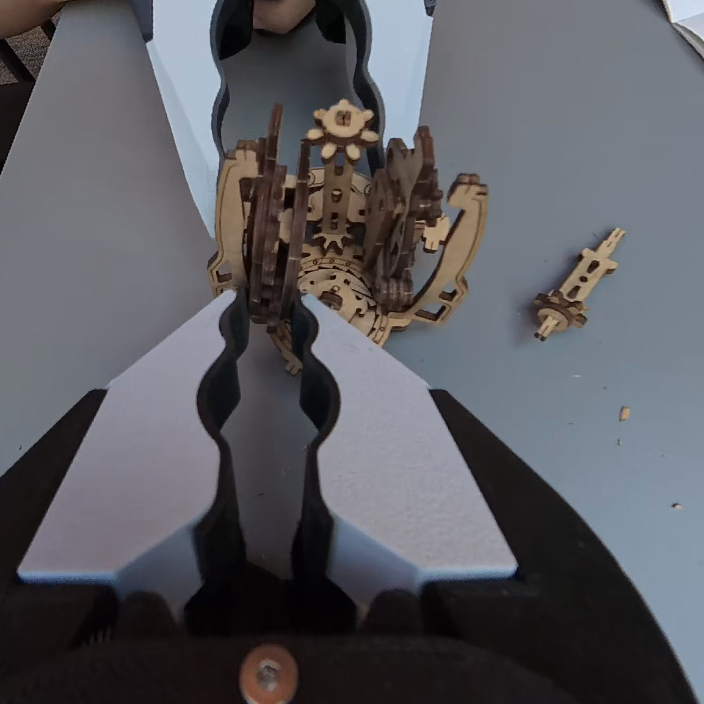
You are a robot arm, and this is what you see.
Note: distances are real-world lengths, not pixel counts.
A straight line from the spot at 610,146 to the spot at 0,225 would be twenty-seven centimetres long.
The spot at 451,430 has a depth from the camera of nine centimetres.
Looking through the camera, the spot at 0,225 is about twenty-one centimetres away.
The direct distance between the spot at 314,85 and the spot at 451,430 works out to twenty centimetres.
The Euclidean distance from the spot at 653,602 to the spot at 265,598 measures eleven centimetres.
